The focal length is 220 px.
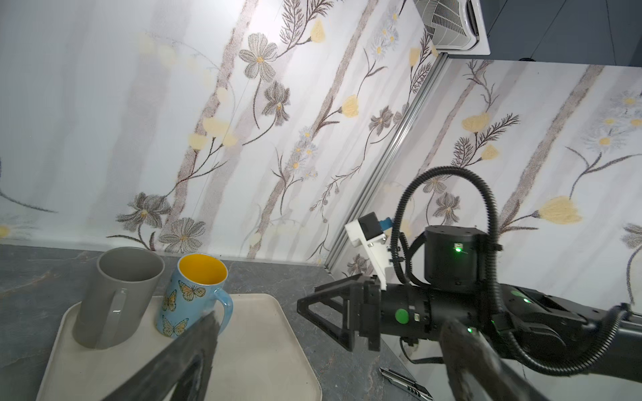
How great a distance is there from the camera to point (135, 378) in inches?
2.42

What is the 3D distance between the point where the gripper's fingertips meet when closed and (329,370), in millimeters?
514

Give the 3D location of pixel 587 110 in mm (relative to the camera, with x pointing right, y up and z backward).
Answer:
(686, 219, -592)

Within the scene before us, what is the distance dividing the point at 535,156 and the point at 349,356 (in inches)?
28.78

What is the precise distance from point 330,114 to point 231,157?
13.13 inches

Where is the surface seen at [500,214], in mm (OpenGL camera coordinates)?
(510, -44, -667)

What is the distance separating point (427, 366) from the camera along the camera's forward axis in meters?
0.690

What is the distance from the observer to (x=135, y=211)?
1.694 feet

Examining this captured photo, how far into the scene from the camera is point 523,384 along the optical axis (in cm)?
6.3

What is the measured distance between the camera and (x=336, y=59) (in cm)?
66.3

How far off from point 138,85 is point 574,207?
1032 mm

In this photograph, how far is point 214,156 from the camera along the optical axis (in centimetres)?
57.4

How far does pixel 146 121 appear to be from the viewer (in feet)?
1.529

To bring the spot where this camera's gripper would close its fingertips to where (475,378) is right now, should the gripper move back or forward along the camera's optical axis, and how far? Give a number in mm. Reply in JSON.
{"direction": "back", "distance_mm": 24}

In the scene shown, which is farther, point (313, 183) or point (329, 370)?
point (313, 183)

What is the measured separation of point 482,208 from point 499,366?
2.496 ft

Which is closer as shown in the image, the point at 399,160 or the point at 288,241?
the point at 288,241

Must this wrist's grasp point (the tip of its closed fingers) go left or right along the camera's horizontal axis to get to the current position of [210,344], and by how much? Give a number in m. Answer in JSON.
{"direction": "left", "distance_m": 0.047}

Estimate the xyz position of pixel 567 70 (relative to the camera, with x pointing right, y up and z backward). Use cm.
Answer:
(68.1, 34.1, -63.6)

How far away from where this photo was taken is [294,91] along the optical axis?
630 mm

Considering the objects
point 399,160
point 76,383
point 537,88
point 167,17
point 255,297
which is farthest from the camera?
point 399,160

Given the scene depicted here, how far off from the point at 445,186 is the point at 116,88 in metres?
0.898

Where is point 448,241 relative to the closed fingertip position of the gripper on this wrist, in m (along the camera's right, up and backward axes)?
(0.129, 0.008, -0.146)

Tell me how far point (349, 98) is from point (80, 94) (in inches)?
25.00

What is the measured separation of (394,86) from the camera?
840 mm

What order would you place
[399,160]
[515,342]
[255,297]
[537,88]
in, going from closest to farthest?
[515,342], [255,297], [537,88], [399,160]

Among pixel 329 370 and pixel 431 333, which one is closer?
pixel 431 333
